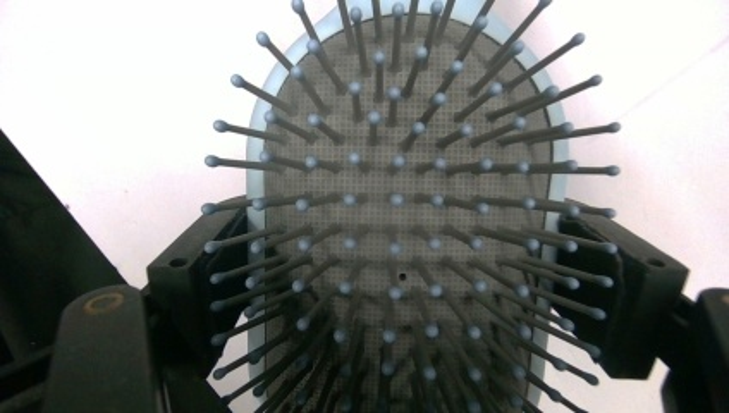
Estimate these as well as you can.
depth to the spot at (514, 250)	83 millimeters
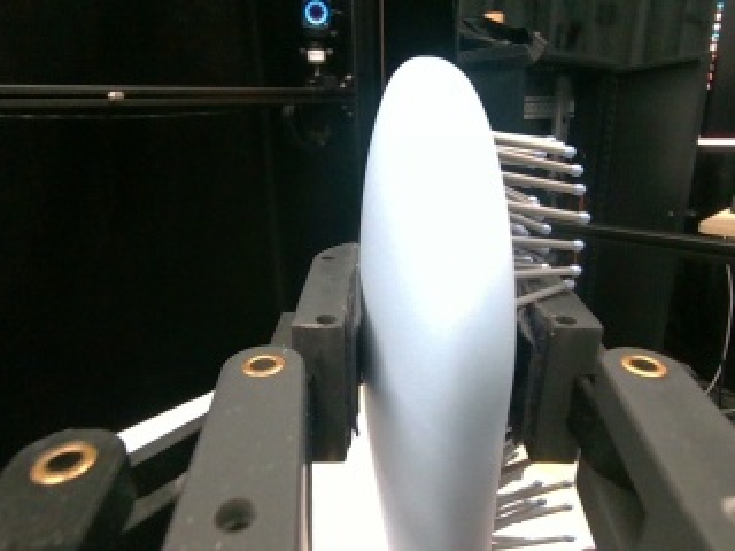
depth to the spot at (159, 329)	1215 millimeters
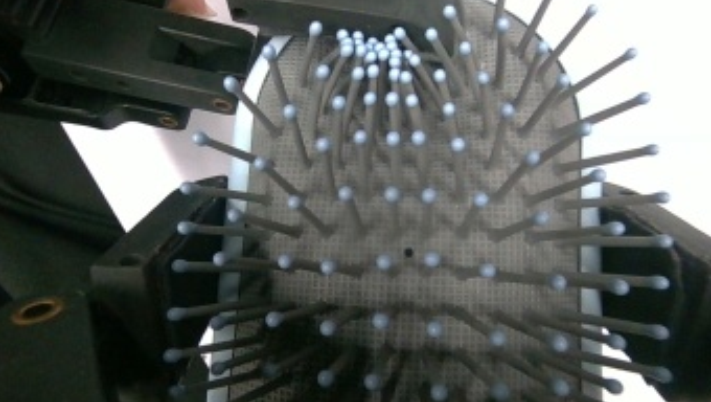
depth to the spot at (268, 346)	83 millimeters
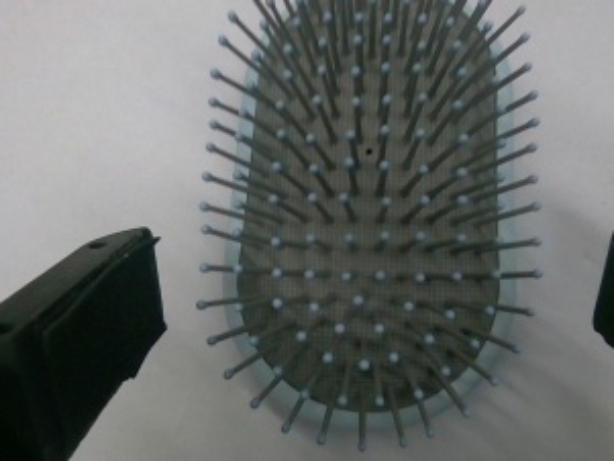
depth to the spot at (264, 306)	116 millimeters
